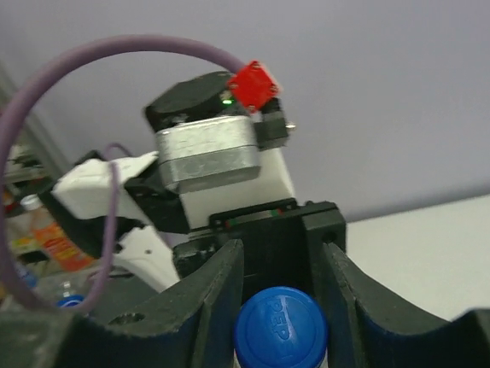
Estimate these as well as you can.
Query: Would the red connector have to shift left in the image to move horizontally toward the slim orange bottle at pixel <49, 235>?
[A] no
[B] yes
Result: B
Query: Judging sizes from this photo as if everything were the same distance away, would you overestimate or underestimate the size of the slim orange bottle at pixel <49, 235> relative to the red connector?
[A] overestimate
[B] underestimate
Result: B
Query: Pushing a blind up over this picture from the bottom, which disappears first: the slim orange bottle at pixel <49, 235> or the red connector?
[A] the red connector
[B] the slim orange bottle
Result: B
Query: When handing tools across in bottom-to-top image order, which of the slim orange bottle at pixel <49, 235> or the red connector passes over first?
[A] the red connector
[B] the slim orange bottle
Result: B
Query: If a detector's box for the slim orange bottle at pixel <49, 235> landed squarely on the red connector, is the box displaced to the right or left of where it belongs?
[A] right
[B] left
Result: A
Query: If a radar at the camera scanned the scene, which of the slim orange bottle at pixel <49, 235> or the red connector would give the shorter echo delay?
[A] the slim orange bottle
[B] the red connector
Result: B
